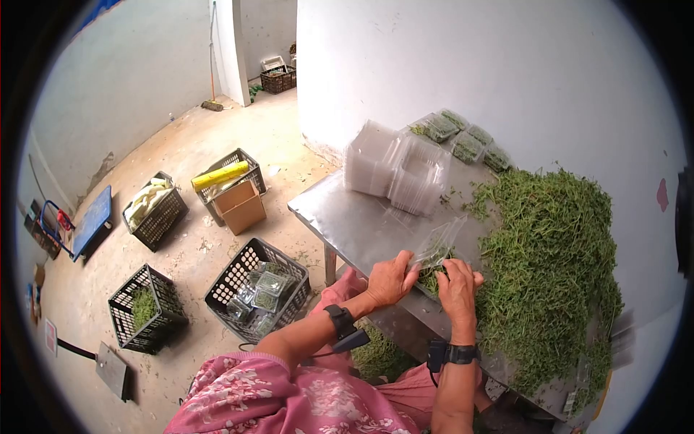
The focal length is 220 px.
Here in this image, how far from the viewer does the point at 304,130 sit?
1.713 m

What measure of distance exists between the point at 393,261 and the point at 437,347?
18.5cm

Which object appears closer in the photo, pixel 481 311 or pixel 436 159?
pixel 481 311

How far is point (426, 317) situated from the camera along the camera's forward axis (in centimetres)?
42.5

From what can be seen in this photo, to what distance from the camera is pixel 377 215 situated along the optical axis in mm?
559

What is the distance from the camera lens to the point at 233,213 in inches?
46.90

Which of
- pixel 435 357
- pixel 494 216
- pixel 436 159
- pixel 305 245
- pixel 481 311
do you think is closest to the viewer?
pixel 435 357

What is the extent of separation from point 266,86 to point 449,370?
10.453 feet

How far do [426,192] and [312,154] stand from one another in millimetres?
1564

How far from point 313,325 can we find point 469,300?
0.283 meters

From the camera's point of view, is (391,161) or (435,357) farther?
(391,161)

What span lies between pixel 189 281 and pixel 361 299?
1329mm

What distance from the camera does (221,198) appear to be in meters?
1.211

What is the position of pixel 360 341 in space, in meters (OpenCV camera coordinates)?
(0.010, 0.218, 0.371)

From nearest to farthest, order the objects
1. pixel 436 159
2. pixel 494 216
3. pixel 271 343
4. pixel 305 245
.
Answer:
pixel 271 343
pixel 436 159
pixel 494 216
pixel 305 245

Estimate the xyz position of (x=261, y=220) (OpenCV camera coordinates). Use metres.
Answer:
(-0.632, -0.024, 1.404)

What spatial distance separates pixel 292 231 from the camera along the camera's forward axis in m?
1.398

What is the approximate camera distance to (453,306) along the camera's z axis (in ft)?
1.164

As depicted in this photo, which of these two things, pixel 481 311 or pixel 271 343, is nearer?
pixel 271 343

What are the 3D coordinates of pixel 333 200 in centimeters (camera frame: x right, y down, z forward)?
(-5.3, -5.7, 55.1)

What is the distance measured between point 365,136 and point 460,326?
45.9 centimetres

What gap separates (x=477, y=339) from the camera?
38.9 centimetres

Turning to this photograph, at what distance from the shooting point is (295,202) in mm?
546
